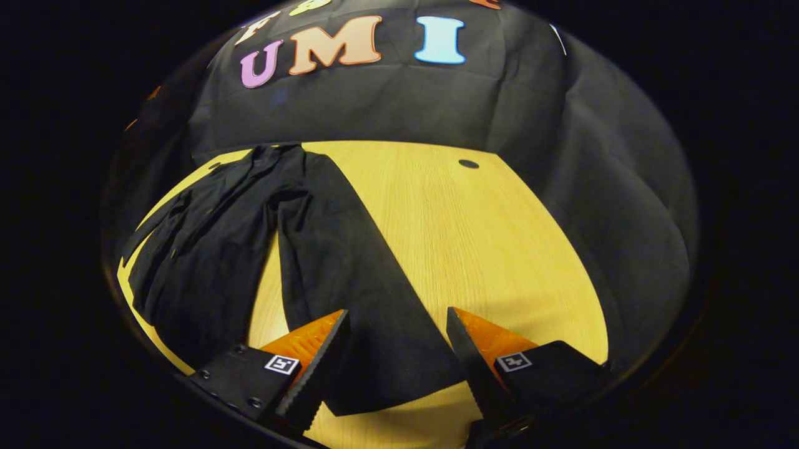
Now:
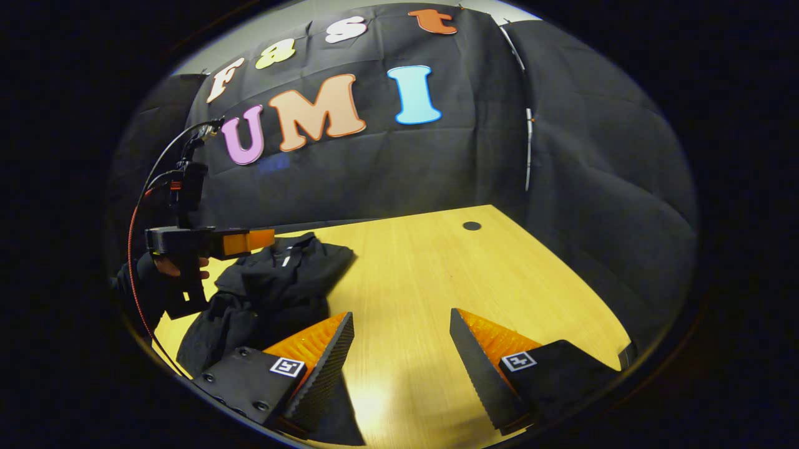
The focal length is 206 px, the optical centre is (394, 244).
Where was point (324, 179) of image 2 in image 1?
[327, 102]
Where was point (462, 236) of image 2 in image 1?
[455, 170]
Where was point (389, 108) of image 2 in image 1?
[409, 46]
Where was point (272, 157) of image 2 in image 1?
[280, 81]
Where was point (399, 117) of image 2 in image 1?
[419, 54]
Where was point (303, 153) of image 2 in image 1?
[310, 77]
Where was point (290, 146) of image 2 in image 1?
[299, 70]
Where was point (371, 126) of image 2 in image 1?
[386, 58]
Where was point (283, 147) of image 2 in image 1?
[292, 71]
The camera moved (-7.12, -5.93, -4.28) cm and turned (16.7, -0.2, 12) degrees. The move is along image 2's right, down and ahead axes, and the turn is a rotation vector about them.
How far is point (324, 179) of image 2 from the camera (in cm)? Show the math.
Match in image 1: (327, 102)
Lens distortion: too large to triangulate
Depth ≈ 74.4 cm
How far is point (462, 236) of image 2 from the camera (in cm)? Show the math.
Match in image 1: (455, 170)
Lens distortion: too large to triangulate
Depth ≈ 53.0 cm
